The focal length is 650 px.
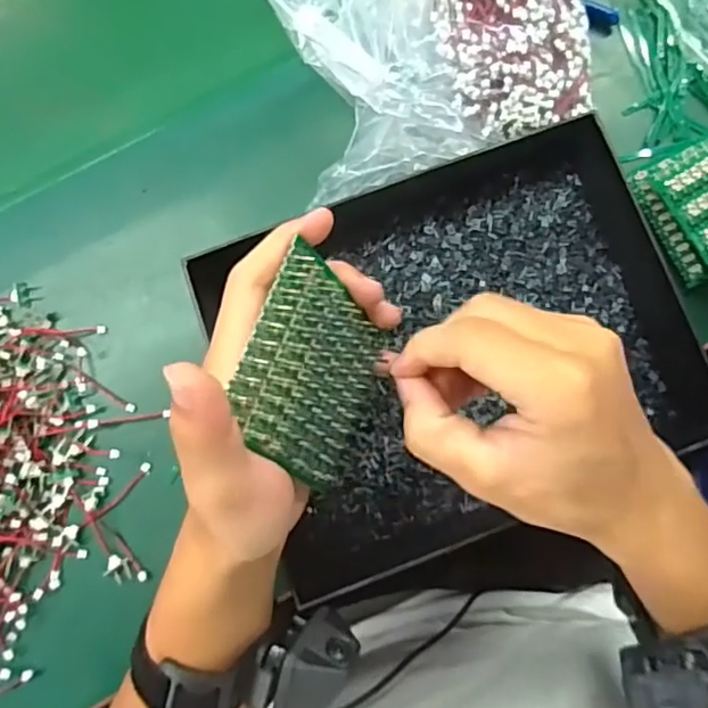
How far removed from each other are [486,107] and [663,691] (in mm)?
289

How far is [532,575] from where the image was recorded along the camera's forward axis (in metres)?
0.521

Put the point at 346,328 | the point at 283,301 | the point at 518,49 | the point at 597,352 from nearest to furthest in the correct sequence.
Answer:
the point at 597,352, the point at 283,301, the point at 346,328, the point at 518,49

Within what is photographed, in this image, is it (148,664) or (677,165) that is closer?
(148,664)

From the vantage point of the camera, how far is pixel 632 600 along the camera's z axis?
0.299m

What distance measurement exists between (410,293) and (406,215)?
46 millimetres

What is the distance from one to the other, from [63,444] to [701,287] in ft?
1.322

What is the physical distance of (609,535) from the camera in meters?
0.247

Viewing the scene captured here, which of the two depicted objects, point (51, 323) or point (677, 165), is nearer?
point (677, 165)

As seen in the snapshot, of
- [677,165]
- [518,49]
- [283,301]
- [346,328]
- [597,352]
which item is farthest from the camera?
[677,165]

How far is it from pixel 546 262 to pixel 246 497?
22.5 cm

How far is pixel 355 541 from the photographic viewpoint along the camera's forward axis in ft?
1.289

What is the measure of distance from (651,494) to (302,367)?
146mm

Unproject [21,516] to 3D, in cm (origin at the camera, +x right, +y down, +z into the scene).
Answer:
(-19.0, 8.9, 40.8)

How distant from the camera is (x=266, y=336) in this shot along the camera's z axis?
0.253m

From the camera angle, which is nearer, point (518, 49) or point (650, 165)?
point (518, 49)

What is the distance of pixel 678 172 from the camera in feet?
1.227

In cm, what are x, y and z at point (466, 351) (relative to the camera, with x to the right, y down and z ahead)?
(4.2, -0.3, 23.5)

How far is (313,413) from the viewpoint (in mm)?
287

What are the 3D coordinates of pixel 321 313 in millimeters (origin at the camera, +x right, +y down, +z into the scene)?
(-12, -20, 281)

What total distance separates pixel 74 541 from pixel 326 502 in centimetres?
15.4

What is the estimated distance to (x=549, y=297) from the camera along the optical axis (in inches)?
14.60

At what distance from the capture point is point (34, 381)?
41.5cm
